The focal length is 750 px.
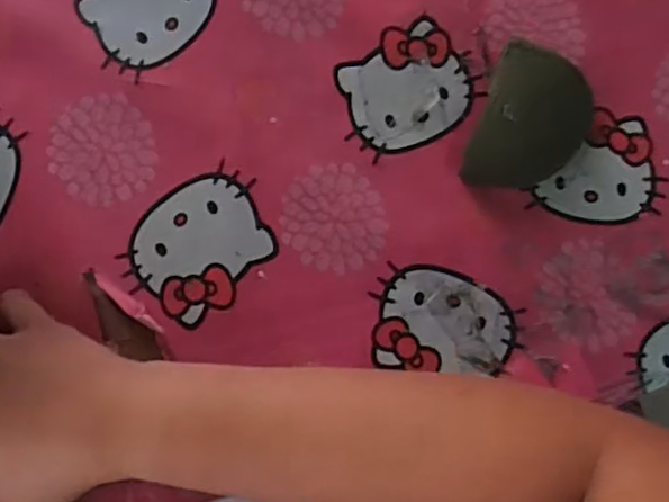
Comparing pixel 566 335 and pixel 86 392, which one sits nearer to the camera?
pixel 86 392

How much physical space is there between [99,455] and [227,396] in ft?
0.21

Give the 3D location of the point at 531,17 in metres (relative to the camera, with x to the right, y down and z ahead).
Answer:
(0.126, -0.149, 0.474)

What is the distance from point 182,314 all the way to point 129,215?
68 millimetres

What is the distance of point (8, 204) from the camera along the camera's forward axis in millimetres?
453

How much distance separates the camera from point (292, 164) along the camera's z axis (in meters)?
0.46

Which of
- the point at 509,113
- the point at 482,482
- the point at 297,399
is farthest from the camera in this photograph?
the point at 509,113

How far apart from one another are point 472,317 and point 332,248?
0.10 meters

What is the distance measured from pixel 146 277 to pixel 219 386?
13.1cm

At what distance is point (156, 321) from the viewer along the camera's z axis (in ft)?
1.44

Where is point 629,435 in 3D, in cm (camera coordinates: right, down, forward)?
(12.0, 7.5, 30.0)

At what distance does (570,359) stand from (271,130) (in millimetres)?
228

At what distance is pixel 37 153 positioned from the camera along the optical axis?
0.46 meters

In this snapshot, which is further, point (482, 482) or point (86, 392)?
point (86, 392)

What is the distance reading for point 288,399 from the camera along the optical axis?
0.33m

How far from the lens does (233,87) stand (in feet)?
1.52

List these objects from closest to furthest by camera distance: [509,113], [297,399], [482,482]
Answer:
1. [482,482]
2. [297,399]
3. [509,113]

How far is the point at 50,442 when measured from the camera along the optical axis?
34.8 cm

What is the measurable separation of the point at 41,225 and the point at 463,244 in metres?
0.25

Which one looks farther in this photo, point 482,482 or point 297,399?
point 297,399

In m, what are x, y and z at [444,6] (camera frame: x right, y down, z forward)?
(0.070, -0.155, 0.474)

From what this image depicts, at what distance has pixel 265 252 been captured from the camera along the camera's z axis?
45.3 cm

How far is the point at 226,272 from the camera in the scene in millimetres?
451
